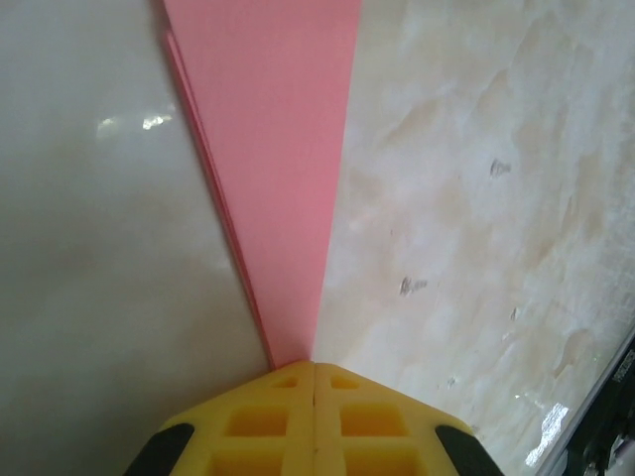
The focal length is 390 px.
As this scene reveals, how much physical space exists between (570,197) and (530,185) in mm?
45

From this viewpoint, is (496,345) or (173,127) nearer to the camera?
(173,127)

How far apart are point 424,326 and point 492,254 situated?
0.137 ft

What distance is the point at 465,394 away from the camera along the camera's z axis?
0.15 meters

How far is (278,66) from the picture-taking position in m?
0.07

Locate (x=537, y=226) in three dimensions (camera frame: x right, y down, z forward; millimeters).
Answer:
(94, -6, 161)

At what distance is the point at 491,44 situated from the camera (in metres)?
0.11

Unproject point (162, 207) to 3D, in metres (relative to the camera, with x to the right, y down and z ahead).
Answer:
(-0.025, -0.006, 0.065)

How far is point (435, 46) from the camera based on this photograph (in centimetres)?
9.8

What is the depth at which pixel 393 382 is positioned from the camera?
120 millimetres

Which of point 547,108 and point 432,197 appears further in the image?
point 547,108

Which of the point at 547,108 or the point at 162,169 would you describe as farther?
the point at 547,108

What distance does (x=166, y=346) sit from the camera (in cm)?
7.1

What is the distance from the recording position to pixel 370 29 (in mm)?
84

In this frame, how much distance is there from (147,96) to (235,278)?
36 millimetres

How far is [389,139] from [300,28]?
35 millimetres

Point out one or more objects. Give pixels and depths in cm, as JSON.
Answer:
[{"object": "paper plane", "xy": [279, 149], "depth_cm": 7.5}]

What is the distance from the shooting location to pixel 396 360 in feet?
0.39
